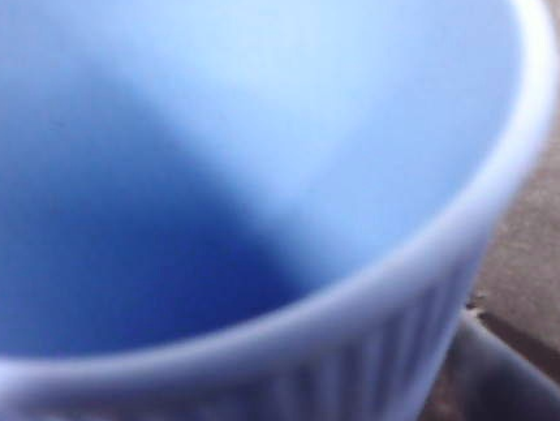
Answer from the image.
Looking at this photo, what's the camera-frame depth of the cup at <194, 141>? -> approximately 117 mm
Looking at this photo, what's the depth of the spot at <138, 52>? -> approximately 102 mm
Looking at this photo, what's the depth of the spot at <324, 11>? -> approximately 91 mm
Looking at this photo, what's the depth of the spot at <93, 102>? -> approximately 103 mm
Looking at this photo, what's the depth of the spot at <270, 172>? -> approximately 121 mm
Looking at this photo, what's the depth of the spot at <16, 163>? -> approximately 95 mm
